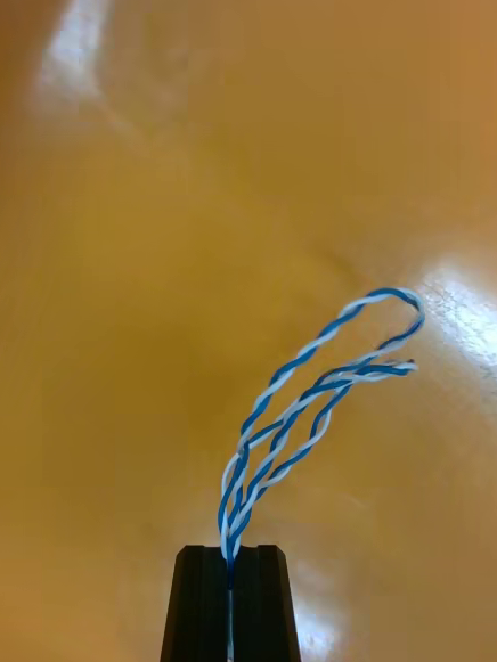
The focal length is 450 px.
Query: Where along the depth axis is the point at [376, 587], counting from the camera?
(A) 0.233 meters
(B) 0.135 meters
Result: (B) 0.135 meters
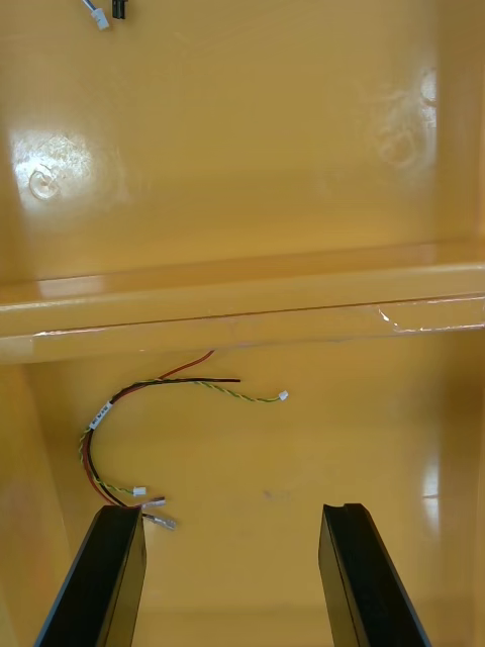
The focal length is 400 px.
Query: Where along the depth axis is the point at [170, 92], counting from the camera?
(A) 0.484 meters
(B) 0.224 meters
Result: (B) 0.224 meters
